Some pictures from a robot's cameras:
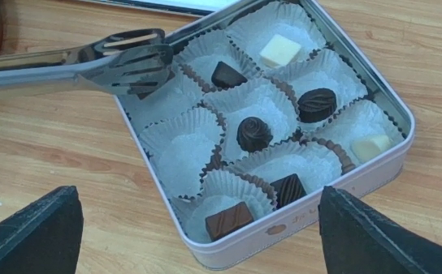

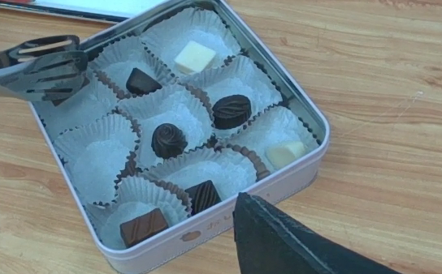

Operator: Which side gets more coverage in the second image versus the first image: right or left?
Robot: right
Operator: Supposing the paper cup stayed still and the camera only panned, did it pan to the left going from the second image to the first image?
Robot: yes
